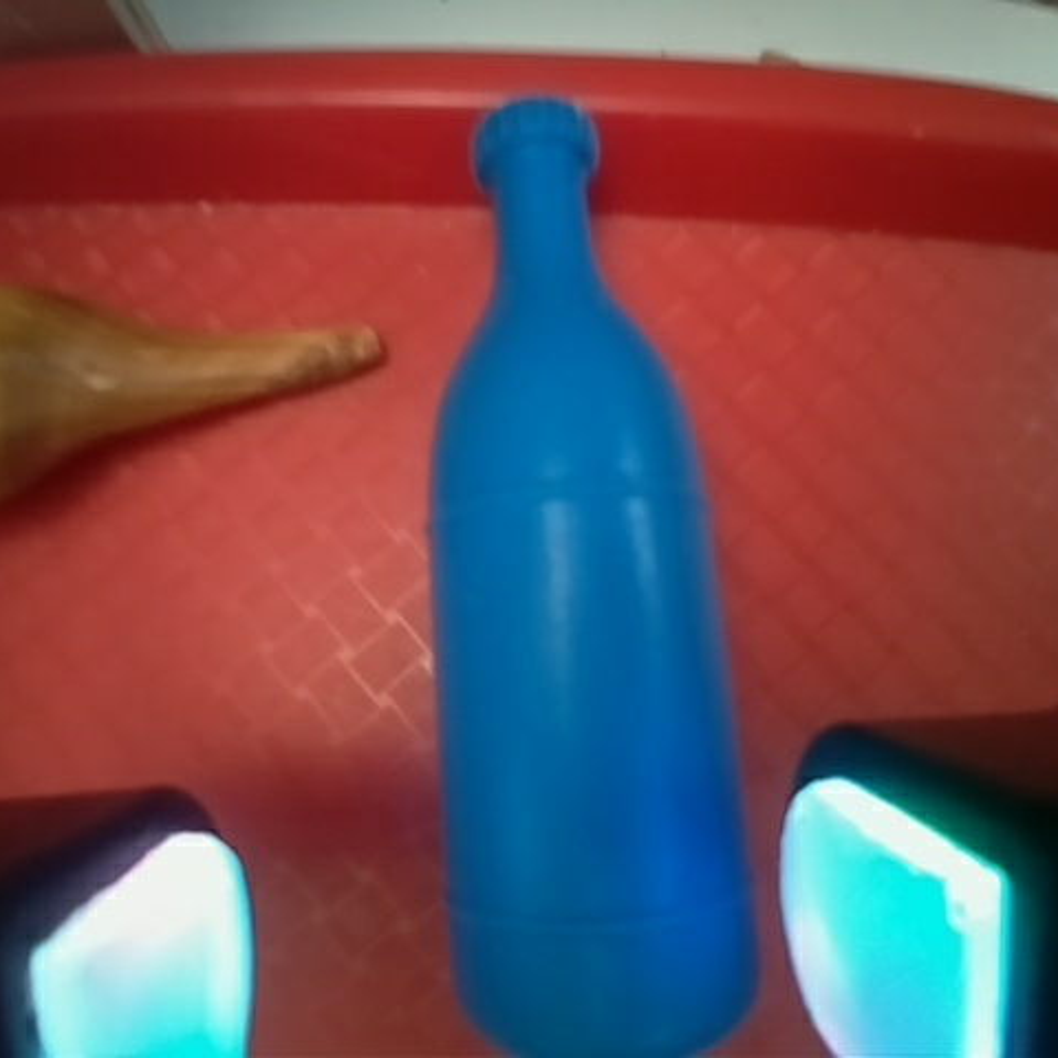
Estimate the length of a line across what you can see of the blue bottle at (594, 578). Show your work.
Physical size: about 3.4 cm
Opposite edges: (435, 589), (712, 571)
Size in pixels = sqrt((712 - 435)^2 + (589 - 571)^2) = 278 px
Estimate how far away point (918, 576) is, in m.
0.110
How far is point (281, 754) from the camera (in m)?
0.105
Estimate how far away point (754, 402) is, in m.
0.114
